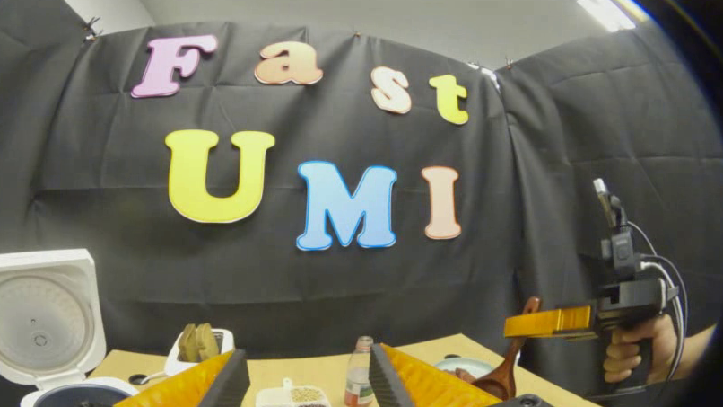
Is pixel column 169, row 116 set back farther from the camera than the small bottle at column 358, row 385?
yes
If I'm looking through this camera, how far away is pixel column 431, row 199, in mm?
roughly 1097mm
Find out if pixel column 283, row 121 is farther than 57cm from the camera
yes
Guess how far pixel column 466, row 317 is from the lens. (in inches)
roughly 43.6in
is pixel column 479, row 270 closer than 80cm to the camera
no
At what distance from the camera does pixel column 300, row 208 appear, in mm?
roughly 914mm
